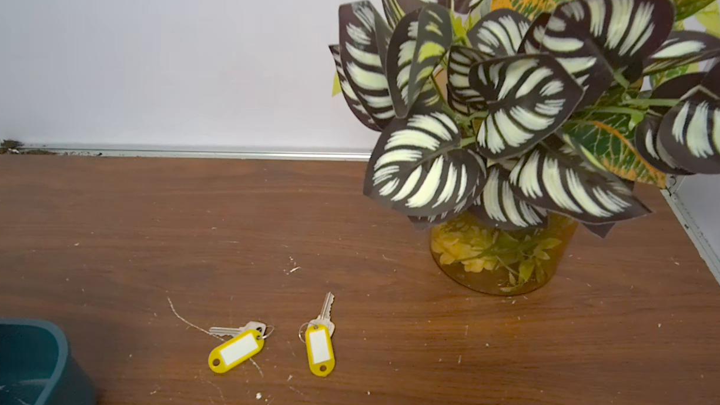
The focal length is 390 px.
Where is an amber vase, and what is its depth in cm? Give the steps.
Location: (499, 262)
Opposite edges: (431, 253), (563, 255)
Apparent span = sqrt((563 - 431)**2 + (255 - 253)**2) = 132 px
Real span ~ 13.0 cm
Depth = focal length * real span / apparent span = 390 * 13.0 / 132 = 38.4 cm
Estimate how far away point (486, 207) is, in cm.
25.2
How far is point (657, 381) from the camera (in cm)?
34.3
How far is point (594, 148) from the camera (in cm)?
22.4
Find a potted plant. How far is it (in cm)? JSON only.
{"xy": [534, 96], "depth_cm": 18.2}
